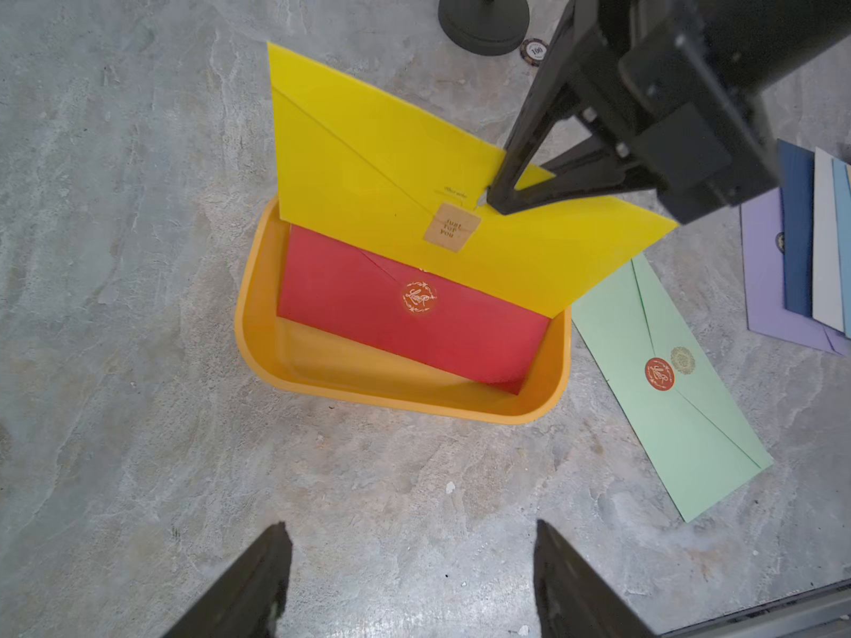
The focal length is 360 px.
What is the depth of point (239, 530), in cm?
26.6
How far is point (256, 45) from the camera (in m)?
0.380
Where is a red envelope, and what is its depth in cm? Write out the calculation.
Location: (359, 309)
Edge pixels: (284, 269), (533, 358)
Size in the image = sqrt((533 - 284)^2 + (358 - 269)^2) = 264 px
True size: about 21.3 cm
Depth = focal length * true size / size in the image = 360 * 21.3 / 264 = 29.0 cm
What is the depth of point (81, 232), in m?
0.309
